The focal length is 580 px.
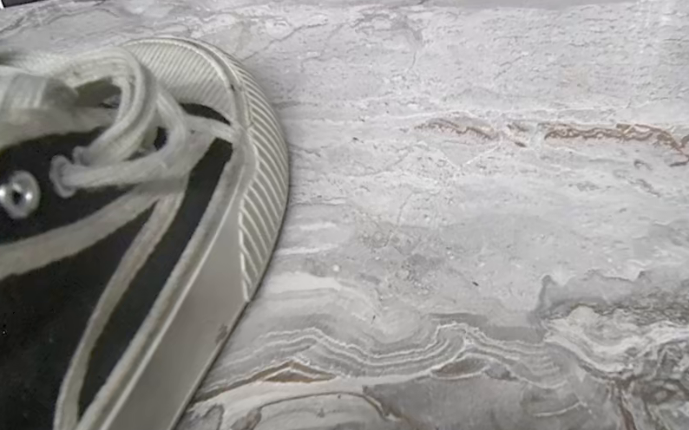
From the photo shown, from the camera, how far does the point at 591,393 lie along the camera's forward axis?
0.517 feet

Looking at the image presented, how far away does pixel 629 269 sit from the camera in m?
0.183

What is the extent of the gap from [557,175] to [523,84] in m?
0.058

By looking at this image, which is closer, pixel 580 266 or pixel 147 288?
pixel 147 288

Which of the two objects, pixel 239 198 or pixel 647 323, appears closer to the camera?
pixel 647 323

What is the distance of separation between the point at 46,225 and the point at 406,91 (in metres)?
0.162

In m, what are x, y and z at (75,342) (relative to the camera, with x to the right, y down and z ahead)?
(-0.061, 0.028, 0.148)

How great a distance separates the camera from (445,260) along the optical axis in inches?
7.86

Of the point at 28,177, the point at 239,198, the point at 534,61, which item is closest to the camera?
the point at 28,177

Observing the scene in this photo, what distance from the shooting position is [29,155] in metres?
0.153

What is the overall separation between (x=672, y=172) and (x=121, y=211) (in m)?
0.190

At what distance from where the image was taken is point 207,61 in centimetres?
23.8

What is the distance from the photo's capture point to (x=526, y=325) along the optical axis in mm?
177

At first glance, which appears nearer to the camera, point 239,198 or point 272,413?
point 272,413

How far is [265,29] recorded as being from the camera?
32.9 cm

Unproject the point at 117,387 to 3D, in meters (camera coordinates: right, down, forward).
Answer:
(-0.053, 0.040, 0.151)

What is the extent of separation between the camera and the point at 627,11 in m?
0.291

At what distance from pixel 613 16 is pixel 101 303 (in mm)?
266

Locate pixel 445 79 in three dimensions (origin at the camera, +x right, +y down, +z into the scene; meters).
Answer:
(0.049, -0.059, 0.269)

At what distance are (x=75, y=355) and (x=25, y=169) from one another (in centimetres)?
4.2

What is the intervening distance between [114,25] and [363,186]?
0.203 metres

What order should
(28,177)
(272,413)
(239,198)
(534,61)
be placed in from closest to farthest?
(28,177)
(272,413)
(239,198)
(534,61)

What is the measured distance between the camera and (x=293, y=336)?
190mm
